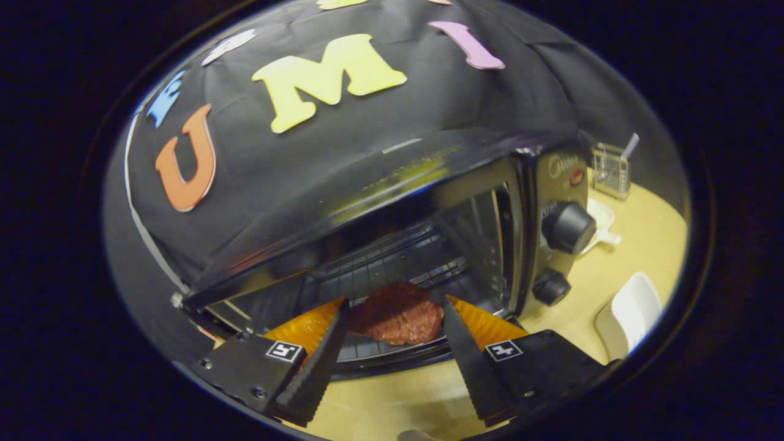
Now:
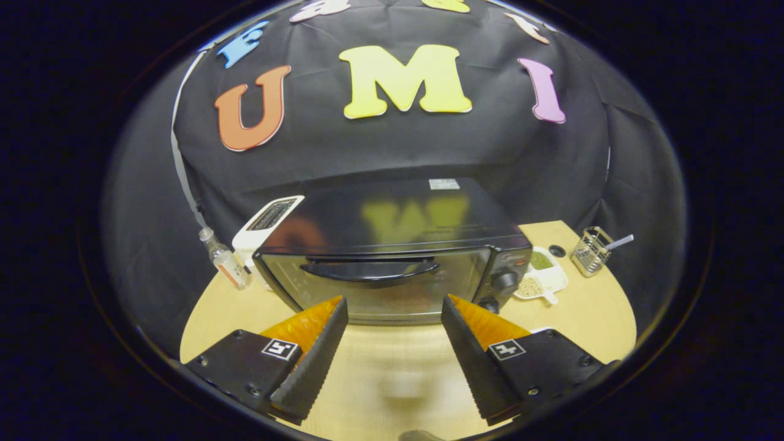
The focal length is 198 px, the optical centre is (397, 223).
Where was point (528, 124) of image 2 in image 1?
[471, 76]
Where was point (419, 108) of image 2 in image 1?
[350, 96]
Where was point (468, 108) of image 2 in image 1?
[402, 79]
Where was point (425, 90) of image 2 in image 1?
[349, 78]
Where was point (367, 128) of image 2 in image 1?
[303, 137]
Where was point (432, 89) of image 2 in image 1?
[356, 73]
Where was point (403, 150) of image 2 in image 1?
[350, 145]
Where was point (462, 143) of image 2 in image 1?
[412, 114]
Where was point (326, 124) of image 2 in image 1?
[258, 149]
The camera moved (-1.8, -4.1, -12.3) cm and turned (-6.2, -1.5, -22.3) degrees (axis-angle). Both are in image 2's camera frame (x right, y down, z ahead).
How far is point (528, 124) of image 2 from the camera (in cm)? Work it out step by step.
Same point in image 1: (471, 76)
Lens distortion: too large to triangulate
Depth: about 44.1 cm
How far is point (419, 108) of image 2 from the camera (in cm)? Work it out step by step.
Same point in image 1: (350, 96)
Lens distortion: too large to triangulate
Depth: about 44.5 cm
